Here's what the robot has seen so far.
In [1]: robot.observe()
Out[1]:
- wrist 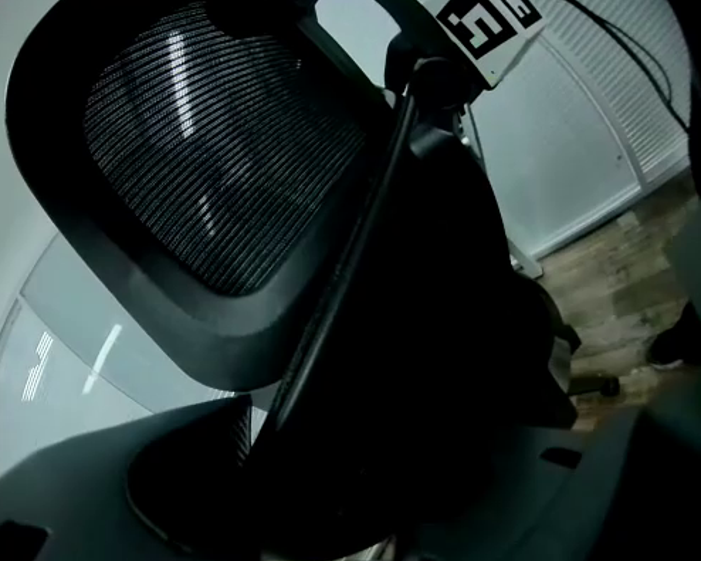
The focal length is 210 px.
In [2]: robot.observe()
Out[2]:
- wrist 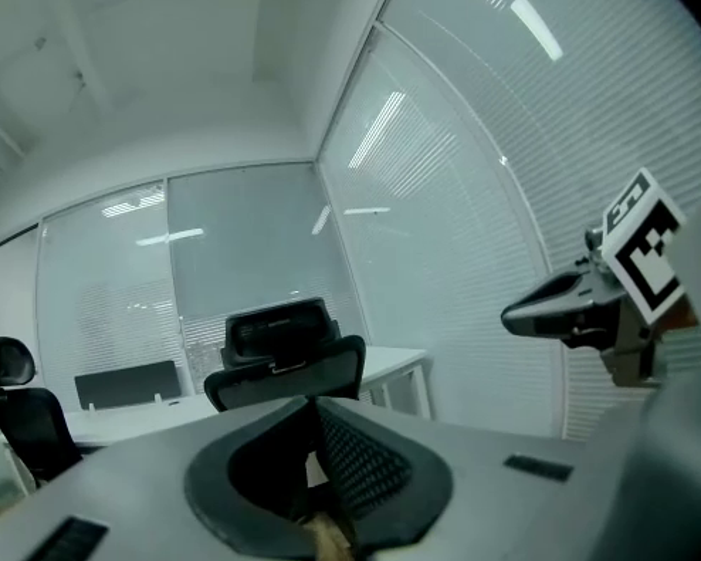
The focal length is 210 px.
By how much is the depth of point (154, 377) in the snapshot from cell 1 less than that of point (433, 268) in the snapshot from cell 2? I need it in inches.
15.4 inches.

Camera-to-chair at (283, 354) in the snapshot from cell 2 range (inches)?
21.5 inches.

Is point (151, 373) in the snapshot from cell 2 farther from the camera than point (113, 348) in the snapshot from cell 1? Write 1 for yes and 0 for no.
1

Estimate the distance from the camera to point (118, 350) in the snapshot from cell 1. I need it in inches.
21.6 inches.

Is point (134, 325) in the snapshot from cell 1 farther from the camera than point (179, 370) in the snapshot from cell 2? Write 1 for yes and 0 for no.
0

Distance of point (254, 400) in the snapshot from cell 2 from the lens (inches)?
21.3 inches.

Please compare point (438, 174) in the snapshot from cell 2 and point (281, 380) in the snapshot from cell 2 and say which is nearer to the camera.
Point (281, 380) in the snapshot from cell 2.

